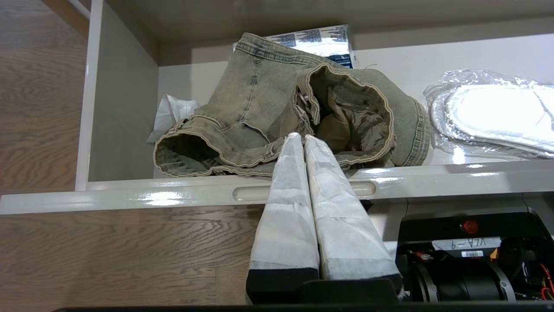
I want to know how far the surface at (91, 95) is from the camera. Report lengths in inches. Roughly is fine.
14 inches
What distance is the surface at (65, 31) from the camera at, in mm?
1001 millimeters
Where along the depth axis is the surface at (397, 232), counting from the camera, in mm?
564 millimeters
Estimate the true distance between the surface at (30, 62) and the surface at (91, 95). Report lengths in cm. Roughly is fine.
95 centimeters
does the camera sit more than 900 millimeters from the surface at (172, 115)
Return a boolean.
false
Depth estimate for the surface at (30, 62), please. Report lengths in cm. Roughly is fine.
99 centimeters
